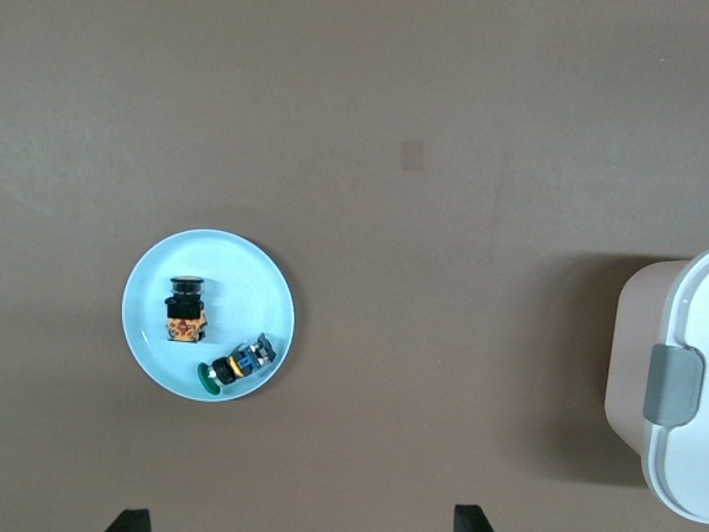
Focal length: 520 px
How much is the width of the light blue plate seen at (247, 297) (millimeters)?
That'd be about 184 mm.
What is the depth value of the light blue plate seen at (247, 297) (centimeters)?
I'd say 55.4 cm.
